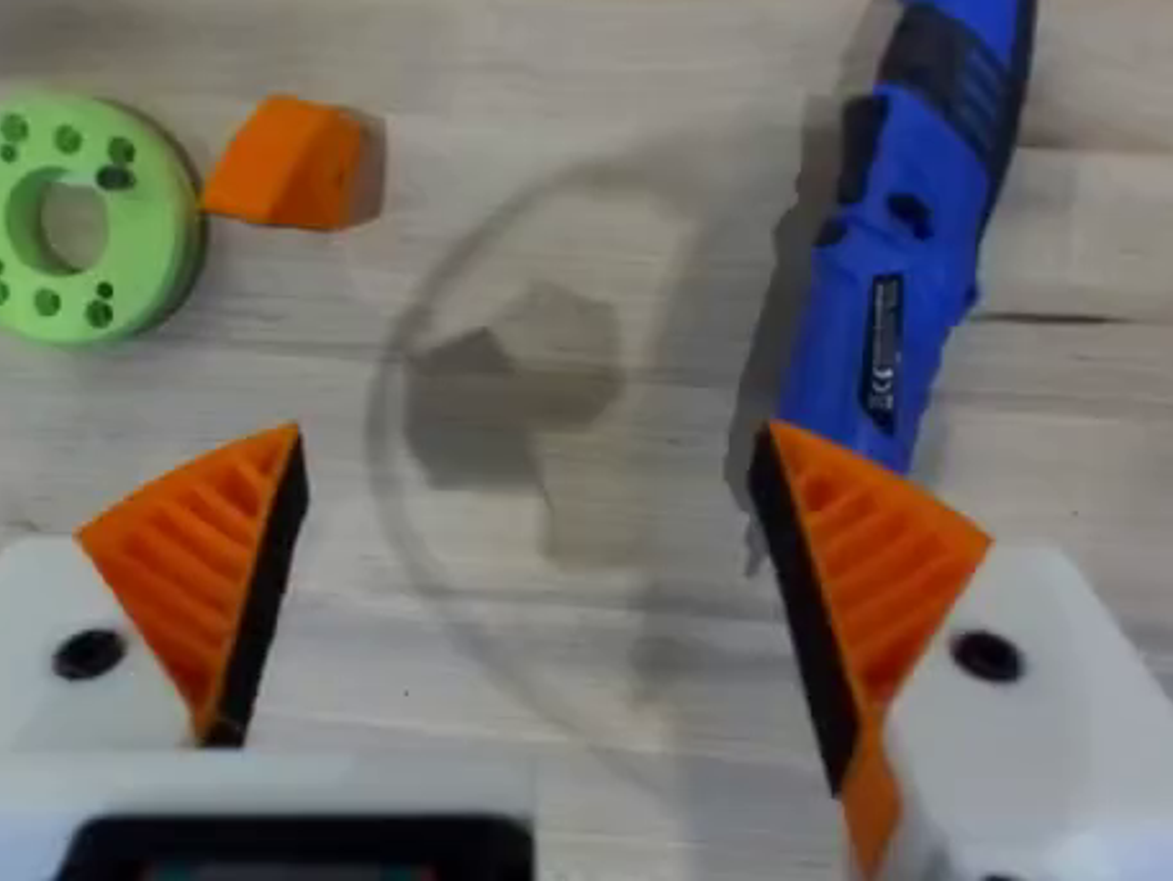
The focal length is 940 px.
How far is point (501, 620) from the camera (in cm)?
36.4
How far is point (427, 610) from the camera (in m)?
0.365
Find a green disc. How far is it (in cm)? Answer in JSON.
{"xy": [50, 139], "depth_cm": 32.5}
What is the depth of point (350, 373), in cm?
35.2
